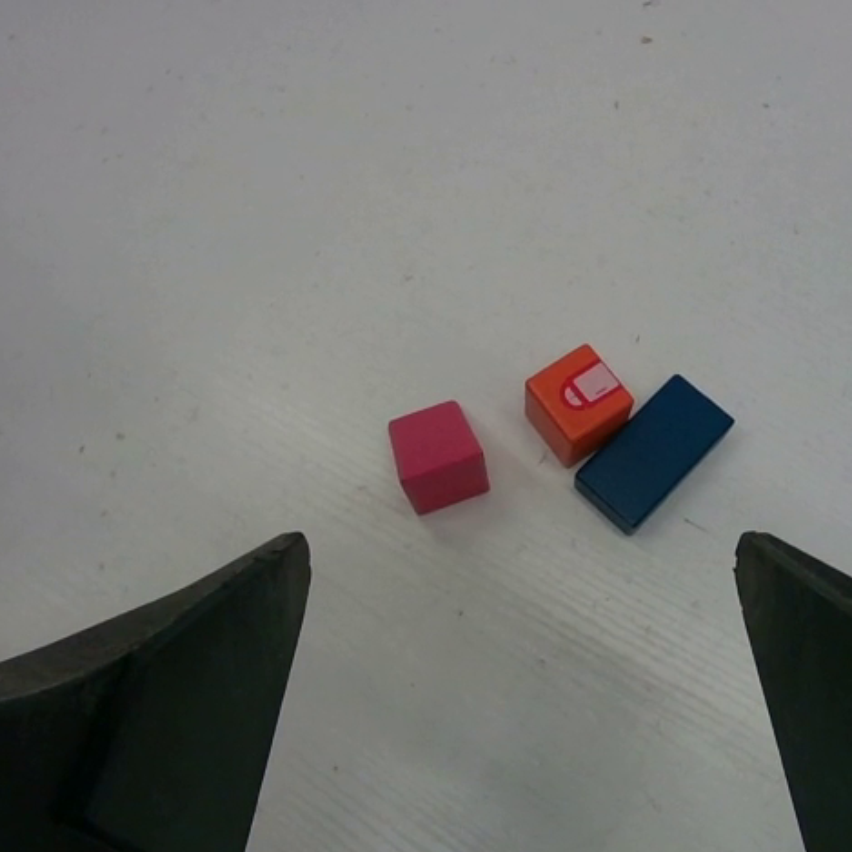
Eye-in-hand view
- Rotating the image by a full turn, which half holds the orange-red cube near <578, 404>, left or right?
- Right
- A sideways reach starts at the orange-red cube near <578, 404> and ends at the red block near <440, 464>. Which image direction is that, left or right?
- Left
- For the blue block near <625, 480> to have a smaller x coordinate than the red block near <440, 464>, which way must the x-axis increase across the image: right or left?
- Left
